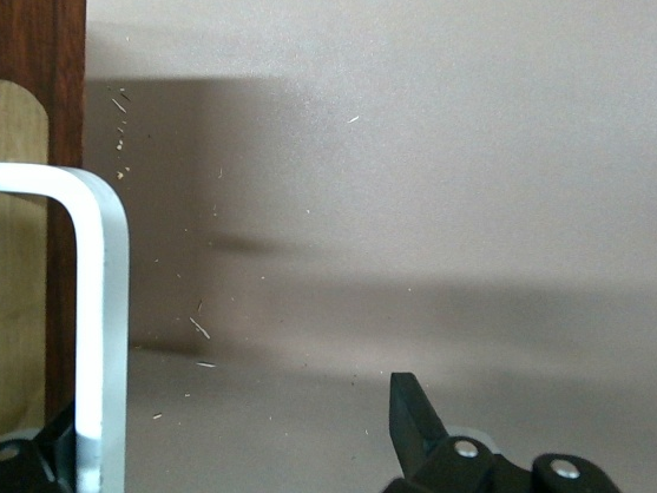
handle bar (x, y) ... (x=96, y=316)
